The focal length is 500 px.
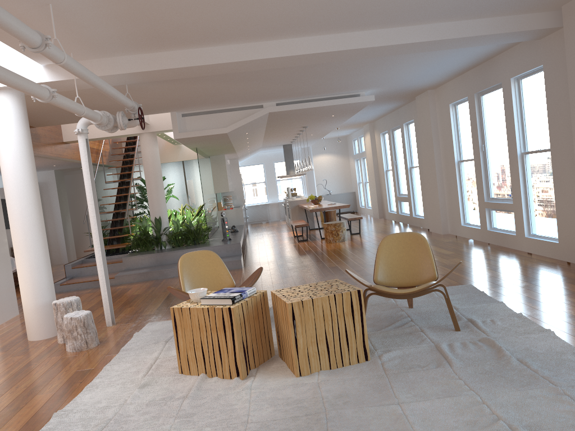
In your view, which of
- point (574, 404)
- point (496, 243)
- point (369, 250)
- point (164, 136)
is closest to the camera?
point (574, 404)

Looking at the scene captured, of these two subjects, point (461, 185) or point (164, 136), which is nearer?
point (461, 185)

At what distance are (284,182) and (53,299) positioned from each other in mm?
13467

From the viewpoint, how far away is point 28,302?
5205mm

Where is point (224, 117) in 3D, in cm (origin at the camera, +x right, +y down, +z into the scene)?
(-106, -165, 838)

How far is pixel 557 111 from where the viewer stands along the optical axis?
5.68m

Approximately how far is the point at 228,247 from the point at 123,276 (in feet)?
5.99

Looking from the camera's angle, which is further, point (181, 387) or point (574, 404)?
point (181, 387)

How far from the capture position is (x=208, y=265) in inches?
201

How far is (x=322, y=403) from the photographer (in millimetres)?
2929

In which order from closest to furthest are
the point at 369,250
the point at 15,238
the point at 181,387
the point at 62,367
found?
the point at 181,387 < the point at 62,367 < the point at 15,238 < the point at 369,250

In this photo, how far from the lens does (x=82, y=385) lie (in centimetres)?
373

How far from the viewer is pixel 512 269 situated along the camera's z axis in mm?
5802

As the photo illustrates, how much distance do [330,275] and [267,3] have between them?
3.79 meters

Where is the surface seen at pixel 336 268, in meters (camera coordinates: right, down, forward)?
(0.71, 0.77, 7.24)

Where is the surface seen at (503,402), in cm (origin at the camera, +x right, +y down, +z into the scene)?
(117, 101, 268)

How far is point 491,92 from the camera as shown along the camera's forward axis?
7.30 metres

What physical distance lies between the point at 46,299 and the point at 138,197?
8.61 metres

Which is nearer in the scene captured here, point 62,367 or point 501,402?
point 501,402

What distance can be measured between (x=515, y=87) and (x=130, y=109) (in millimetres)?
4921

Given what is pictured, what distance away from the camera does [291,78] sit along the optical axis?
6712 millimetres

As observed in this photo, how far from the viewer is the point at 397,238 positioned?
15.1 ft

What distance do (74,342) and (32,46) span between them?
271 cm
